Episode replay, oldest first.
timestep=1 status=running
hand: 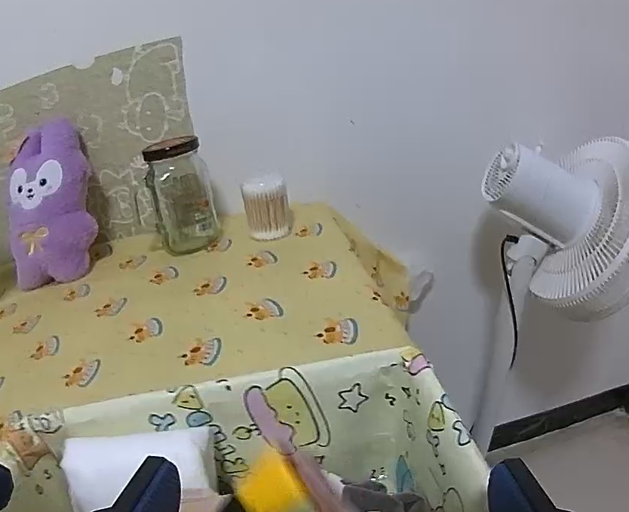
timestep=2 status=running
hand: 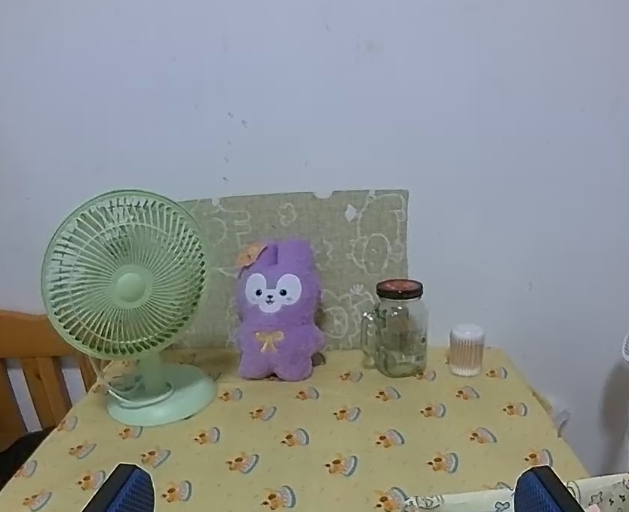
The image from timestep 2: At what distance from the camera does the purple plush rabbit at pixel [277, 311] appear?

69.8 cm.

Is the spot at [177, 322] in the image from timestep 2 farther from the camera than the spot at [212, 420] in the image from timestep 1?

Yes.

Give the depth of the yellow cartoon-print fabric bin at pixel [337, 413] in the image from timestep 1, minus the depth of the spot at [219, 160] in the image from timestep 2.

-55.8 cm.

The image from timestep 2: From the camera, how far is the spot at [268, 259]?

74.4 cm.

